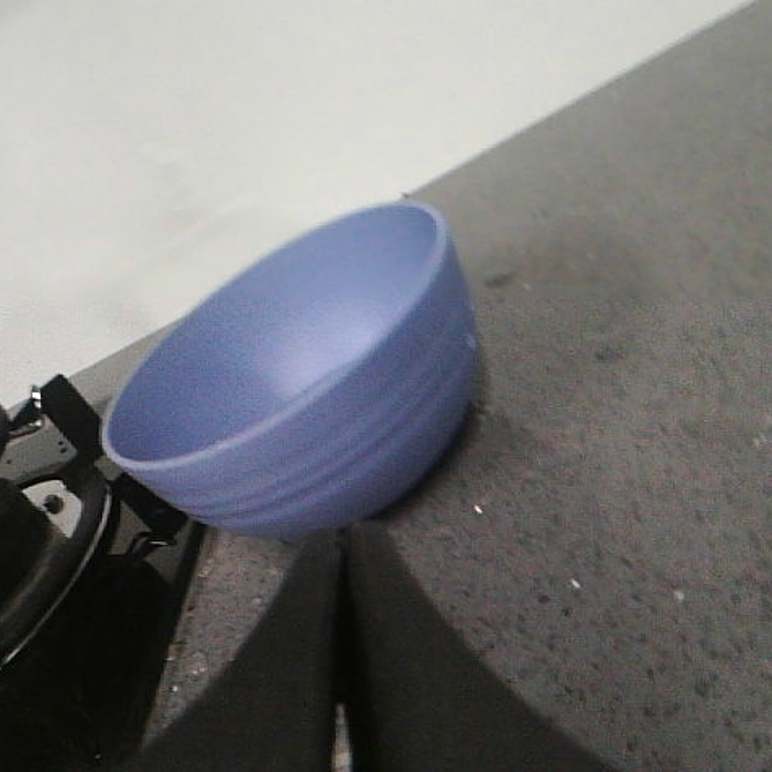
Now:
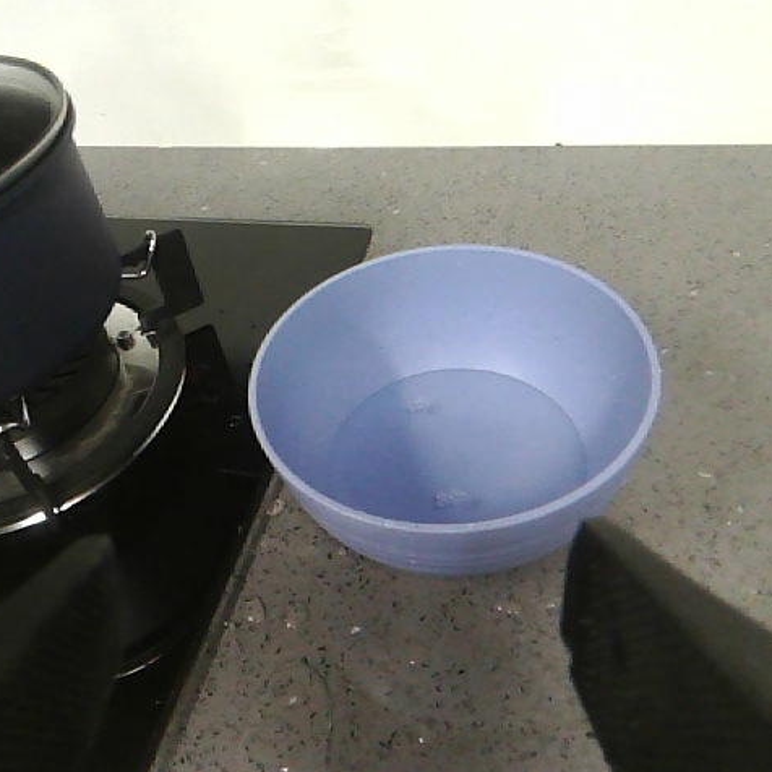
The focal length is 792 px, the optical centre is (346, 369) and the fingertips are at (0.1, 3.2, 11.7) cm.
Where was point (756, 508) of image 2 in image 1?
[646, 335]
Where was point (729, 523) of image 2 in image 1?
[623, 358]
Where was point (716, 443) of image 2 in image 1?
[592, 308]
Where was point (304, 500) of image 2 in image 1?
[164, 487]
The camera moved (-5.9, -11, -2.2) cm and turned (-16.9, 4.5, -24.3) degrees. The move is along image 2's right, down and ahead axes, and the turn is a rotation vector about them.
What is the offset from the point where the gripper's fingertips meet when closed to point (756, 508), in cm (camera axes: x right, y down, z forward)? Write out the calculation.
Same point in image 1: (646, 335)
Lens distortion: small
Without the rotation = (646, 335) rotated by (16.9, -4.5, 24.3) degrees = (623, 221)
Shift in y = 221 - 508 = -287 px
Pixels from centre = 221 - 369 = -148 px
Depth = (focal length * move down - pixels from centre * move ahead) / shift = (792 * (-11) - (-148) * (-2.2)) / (-287) = (-8712 - 325.6) / (-287) = -9037.6 / (-287) = 31.5 cm
Right of the camera: about 16.1 cm
Down from the camera: about 5.5 cm
Offset = (right, down, depth) - fingertips = (16.1, 5.5, 31.5) - (0.1, 3.2, 11.7) = (16.0, 2.3, 19.8) cm
If I closed now, would that point be between the fingertips? no
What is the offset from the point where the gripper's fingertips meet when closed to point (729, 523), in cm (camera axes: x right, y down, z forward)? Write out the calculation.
Same point in image 1: (623, 358)
Lens distortion: small
Without the rotation = (623, 358) rotated by (16.9, -4.5, 24.3) degrees = (592, 232)
Shift in y = 232 - 523 = -291 px
Pixels from centre = 232 - 369 = -137 px
Depth = (focal length * move down - pixels from centre * move ahead) / shift = (792 * (-11) - (-137) * (-2.2)) / (-291) = (-8712 - 301.4) / (-291) = -9013.4 / (-291) = 31.0 cm
Right of the camera: about 14.8 cm
Down from the camera: about 6.0 cm
Offset = (right, down, depth) - fingertips = (14.8, 6.0, 31.0) - (0.1, 3.2, 11.7) = (14.7, 2.8, 19.3) cm
If I closed now, would that point be between the fingertips? no
